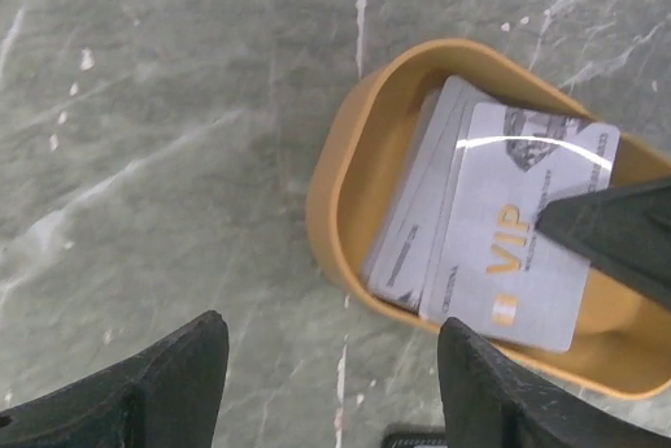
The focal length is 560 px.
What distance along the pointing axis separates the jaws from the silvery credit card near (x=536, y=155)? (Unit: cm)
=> 7.9 centimeters
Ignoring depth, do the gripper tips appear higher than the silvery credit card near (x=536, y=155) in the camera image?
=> No
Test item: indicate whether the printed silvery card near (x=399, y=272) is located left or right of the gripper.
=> Right
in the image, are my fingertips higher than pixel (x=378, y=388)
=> Yes
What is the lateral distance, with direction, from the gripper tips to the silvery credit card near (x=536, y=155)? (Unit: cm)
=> 7.2 centimeters to the right
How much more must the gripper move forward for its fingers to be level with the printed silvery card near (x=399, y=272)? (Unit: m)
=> 0.048 meters
